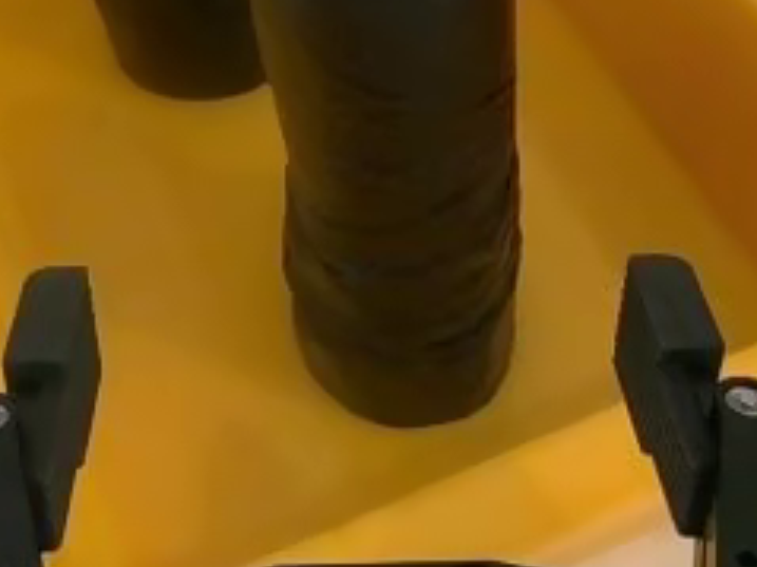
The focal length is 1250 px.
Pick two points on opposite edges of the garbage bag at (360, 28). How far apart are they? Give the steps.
Physical size ≈ 3.8 cm
Opposite edges: (258, 28), (514, 28)
Apparent size = 514 - 258 = 256 px
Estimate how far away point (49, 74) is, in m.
0.350
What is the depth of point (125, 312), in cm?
29.9
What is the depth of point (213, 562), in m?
0.255
